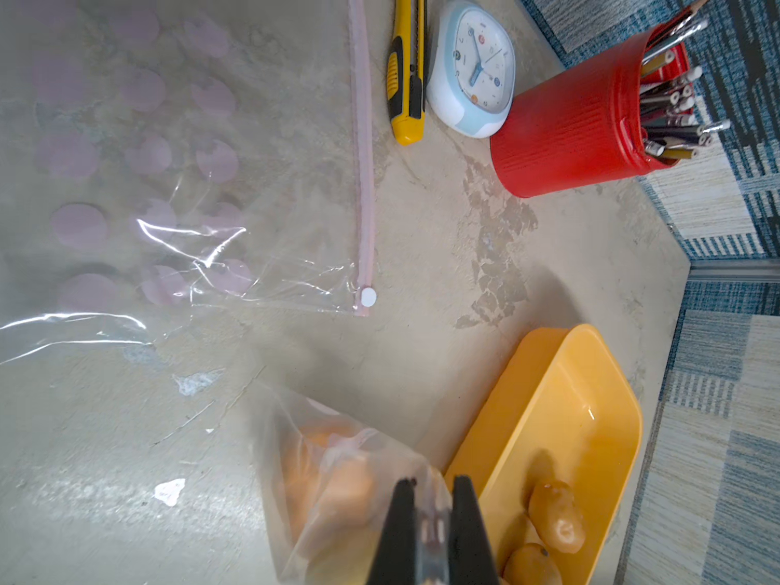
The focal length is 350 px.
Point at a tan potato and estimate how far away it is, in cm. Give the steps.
Location: (556, 515)
Opposite edges: (535, 527), (578, 508)
Apparent size = sqrt((578 - 535)**2 + (527 - 508)**2) = 47 px
True size ~ 5.5 cm
Depth = focal length * true size / apparent size = 350 * 5.5 / 47 = 41.0 cm
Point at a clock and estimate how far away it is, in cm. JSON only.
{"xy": [469, 87], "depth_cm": 33.1}
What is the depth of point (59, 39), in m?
0.195
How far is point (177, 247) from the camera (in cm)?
23.2
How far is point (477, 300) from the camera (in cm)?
39.0
